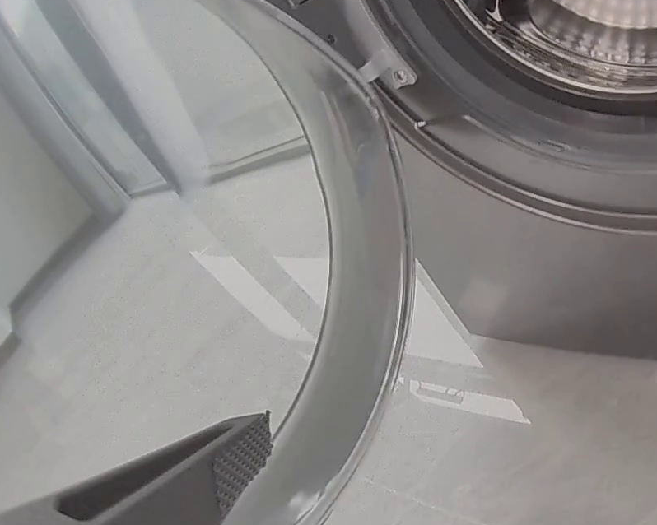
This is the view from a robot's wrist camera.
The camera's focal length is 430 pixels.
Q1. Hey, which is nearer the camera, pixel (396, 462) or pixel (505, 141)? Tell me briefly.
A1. Going with pixel (505, 141).

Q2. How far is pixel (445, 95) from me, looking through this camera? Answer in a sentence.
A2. I'd say 11.8 inches.

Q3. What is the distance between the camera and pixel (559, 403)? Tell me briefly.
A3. Somewhere near 18.1 inches.

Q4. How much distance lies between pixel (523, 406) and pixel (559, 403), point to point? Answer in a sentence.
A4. My estimate is 1.8 inches.

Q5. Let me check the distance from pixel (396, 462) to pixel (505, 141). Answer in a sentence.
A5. My estimate is 17.7 inches.

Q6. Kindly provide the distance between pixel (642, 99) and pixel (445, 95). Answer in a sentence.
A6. I'd say 6.1 inches.

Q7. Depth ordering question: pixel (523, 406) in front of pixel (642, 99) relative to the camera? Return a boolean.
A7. false

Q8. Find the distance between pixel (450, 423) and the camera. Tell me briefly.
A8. Roughly 21.4 inches.

